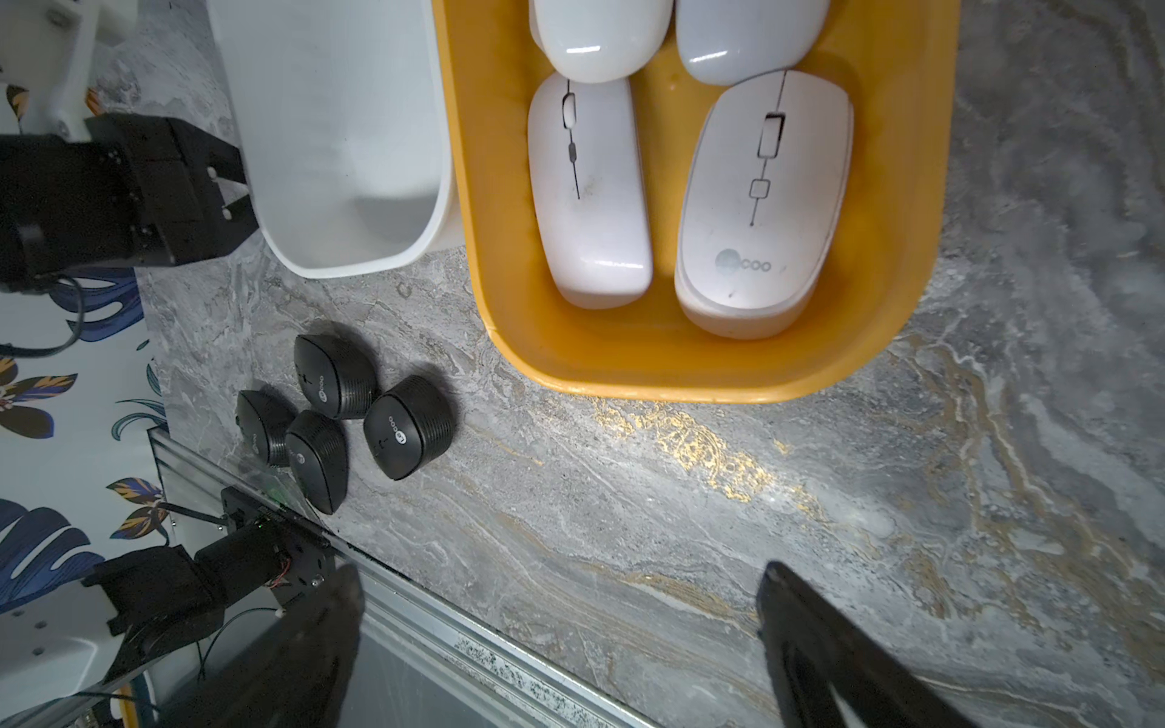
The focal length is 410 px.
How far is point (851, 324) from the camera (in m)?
0.14
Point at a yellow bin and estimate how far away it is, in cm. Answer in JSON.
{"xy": [633, 352], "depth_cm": 20.1}
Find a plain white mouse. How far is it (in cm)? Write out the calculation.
Location: (738, 39)
Opposite edges: (677, 42), (813, 42)
Span in the image = 813 - 677 = 136 px
True span ≈ 5.1 cm
Distance from the camera = focal length · true span / span in the image = 410 · 5.1 / 136 = 15.4 cm
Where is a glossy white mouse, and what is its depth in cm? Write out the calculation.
Location: (584, 142)
Opposite edges: (533, 197), (641, 183)
Span in the image = √((641 - 533)² + (197 - 183)²) = 109 px
True span ≈ 5.3 cm
Distance from the camera = focal length · true span / span in the image = 410 · 5.3 / 109 = 19.9 cm
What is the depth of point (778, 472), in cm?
20.7
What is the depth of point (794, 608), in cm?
8.1
